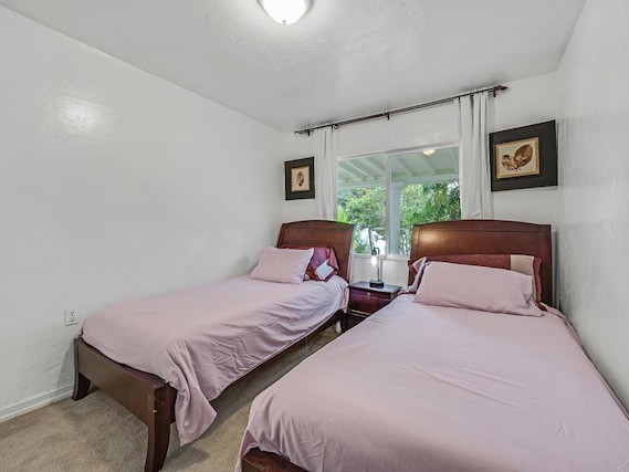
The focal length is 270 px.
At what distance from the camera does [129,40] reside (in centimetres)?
200

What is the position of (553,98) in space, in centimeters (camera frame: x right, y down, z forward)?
(205, -117, 233)

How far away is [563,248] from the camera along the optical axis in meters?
2.06

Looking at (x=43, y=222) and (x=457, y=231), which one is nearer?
(x=43, y=222)

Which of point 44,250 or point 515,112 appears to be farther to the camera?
point 515,112

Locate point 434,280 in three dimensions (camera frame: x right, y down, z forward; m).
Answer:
(0.91, 0.33, 2.06)

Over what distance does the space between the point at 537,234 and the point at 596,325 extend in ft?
3.37

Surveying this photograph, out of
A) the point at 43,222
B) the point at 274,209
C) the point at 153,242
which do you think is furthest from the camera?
the point at 274,209

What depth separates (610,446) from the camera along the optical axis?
2.34ft

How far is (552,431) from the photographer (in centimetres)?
76

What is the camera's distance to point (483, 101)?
2544 millimetres

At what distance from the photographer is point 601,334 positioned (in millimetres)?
1300

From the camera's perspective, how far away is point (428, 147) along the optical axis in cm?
292

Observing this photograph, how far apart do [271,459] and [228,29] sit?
2.37 meters

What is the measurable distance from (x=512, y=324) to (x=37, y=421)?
9.57 feet

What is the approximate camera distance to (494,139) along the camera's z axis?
98.3 inches

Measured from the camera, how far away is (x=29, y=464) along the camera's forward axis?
1.39 meters

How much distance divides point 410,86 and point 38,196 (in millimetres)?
3062

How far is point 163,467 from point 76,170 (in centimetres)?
200

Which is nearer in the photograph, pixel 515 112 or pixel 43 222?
pixel 43 222

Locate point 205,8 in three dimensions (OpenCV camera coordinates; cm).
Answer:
(-66, -137, 167)

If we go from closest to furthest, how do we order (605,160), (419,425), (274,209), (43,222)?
(419,425) < (605,160) < (43,222) < (274,209)

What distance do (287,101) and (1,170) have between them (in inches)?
89.8
